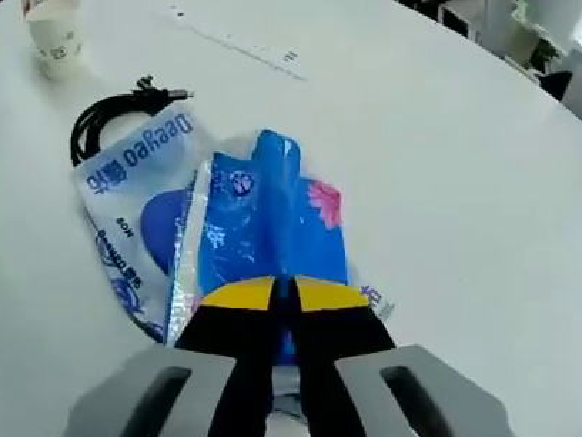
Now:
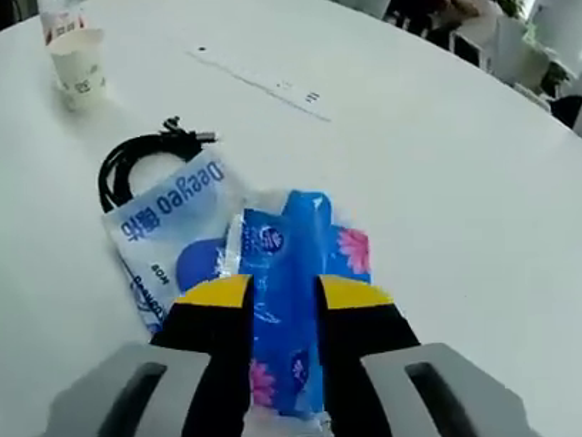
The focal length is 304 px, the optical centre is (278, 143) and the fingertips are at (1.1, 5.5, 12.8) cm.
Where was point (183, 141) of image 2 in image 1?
[155, 99]
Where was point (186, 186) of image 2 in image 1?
[152, 138]
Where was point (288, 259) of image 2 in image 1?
[258, 204]
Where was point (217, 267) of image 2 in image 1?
[181, 217]
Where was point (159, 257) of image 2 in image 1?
[123, 211]
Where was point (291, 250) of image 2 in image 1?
[261, 197]
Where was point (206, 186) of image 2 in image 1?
[173, 137]
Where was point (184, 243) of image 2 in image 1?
[150, 195]
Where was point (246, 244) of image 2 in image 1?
[214, 188]
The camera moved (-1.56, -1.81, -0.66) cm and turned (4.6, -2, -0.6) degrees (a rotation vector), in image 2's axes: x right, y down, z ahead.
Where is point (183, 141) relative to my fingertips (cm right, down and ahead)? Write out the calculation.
In image 1: (155, 99)
Lens distortion: too large to triangulate
Depth by eye ≈ 29.2 cm
Right of the camera ≈ -9.4 cm
Down from the camera ≈ -0.2 cm
Offset = (right, down, depth) - fingertips = (-9.4, -0.2, 29.2) - (1.1, 5.5, 12.8) = (-10.5, -5.7, 16.4) cm
Between the fingers? no
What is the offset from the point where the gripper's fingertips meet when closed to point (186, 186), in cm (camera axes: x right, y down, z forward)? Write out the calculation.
In image 1: (152, 138)
Lens distortion: small
Corrected for the turn = (152, 138) rotated by (-4.6, 2, 0.6) degrees = (164, 161)
Disparity in y = 161 - 186 = -25 px
Pixels from centre = 161 - 143 = 18 px
Depth = (focal length * move down - pixels from centre * move ahead) / disparity = (304 * (-1.81) - 18 * (-0.66)) / (-25) = (-550.24 - (-11.88)) / (-25) = -538.36 / (-25) = 21.5 cm
Right of the camera ≈ -6.8 cm
Down from the camera ≈ 3.2 cm
Offset = (right, down, depth) - fingertips = (-6.8, 3.2, 21.5) - (1.1, 5.5, 12.8) = (-7.9, -2.3, 8.7) cm
Between the fingers? no
